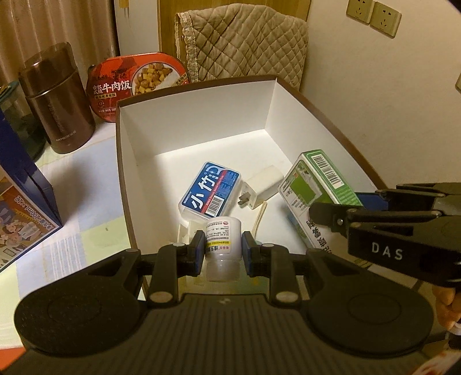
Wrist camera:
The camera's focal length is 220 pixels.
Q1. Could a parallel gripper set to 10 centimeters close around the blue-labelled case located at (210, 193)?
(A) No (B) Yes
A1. B

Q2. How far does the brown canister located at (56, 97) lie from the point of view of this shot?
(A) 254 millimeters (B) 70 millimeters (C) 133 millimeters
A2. A

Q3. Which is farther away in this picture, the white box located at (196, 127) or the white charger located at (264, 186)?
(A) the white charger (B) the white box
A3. B

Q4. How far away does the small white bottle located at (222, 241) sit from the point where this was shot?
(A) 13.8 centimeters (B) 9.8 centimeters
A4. A

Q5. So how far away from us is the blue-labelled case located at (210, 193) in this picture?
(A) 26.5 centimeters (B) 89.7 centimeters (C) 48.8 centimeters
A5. A

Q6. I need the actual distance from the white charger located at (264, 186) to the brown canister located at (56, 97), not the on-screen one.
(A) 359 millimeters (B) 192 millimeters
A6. A

